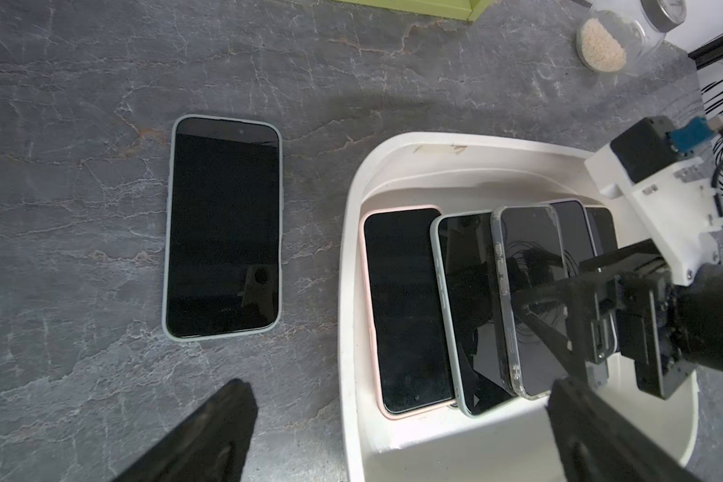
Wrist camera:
the pale-cased phone at x=222, y=223 lateral displacement from the gripper axis = 13 cm left
remaining fingertip advance to the pale-cased phone at x=222, y=223 = 14 cm
